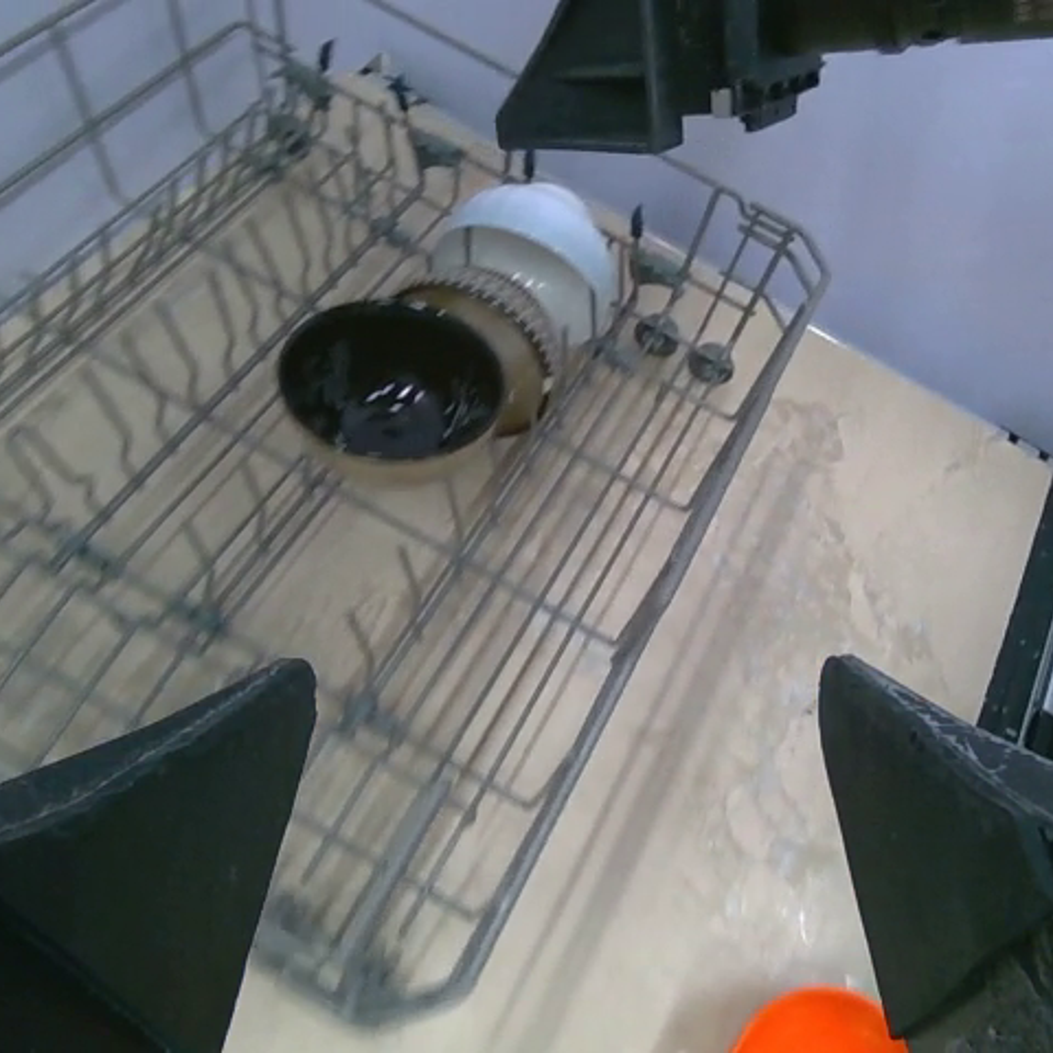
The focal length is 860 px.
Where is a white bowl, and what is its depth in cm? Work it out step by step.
Location: (529, 231)
Edge pixels: (460, 206), (615, 293)
Span in pixels = sqrt((615 - 460)^2 + (293 - 206)^2) = 178 px
Physical span: about 10.8 cm
Distance = focal length * physical span / span in pixels = 860 * 10.8 / 178 = 52.2 cm
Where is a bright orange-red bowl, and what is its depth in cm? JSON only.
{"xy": [812, 1018], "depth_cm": 44.1}
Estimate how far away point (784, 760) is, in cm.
54.1
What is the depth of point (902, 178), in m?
0.632
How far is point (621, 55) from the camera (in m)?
0.281
